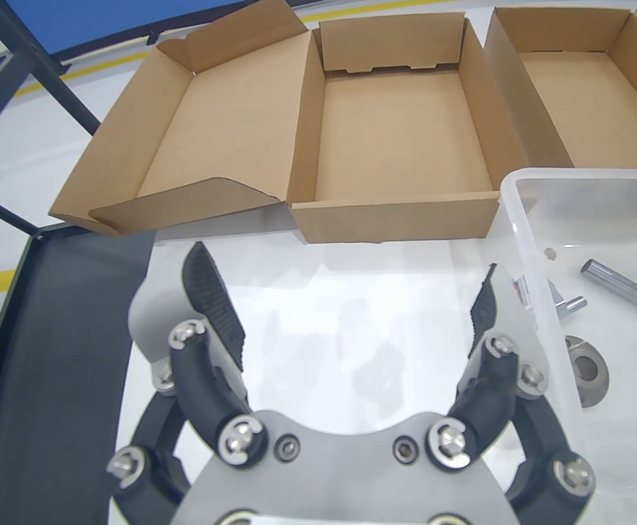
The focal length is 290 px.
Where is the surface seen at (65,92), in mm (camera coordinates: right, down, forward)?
(-326, -218, 346)

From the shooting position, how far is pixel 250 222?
1.077 feet

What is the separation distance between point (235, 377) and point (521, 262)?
0.19 metres

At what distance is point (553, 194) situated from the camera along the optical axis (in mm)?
209

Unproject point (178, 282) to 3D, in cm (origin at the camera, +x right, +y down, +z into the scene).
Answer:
(-4.4, 0.6, 9.0)

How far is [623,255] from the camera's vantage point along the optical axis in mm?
247

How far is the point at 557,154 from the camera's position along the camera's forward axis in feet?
0.82

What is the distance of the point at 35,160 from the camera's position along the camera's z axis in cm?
63.4

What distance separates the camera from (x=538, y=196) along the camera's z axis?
0.698ft

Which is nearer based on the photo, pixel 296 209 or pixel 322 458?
pixel 322 458

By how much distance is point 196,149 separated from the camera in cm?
33.9

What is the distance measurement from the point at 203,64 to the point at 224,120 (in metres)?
0.14

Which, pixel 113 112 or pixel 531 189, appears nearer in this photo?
pixel 531 189

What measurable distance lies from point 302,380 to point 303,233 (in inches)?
5.36

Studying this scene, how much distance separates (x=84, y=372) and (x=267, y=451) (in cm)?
35.8

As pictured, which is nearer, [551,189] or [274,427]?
[274,427]

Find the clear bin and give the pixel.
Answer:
(527, 246)

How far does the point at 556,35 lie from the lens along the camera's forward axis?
0.37m
